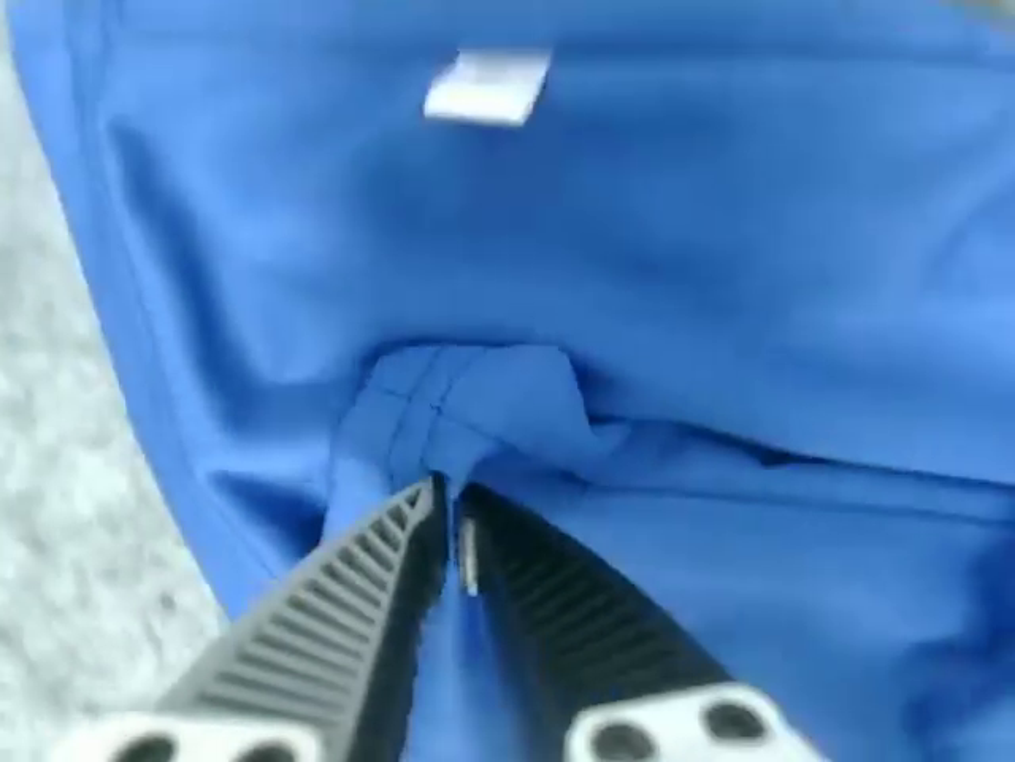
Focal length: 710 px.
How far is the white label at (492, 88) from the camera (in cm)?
10.5
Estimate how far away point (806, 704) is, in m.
0.152
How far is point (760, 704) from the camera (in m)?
0.075
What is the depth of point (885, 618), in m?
0.147
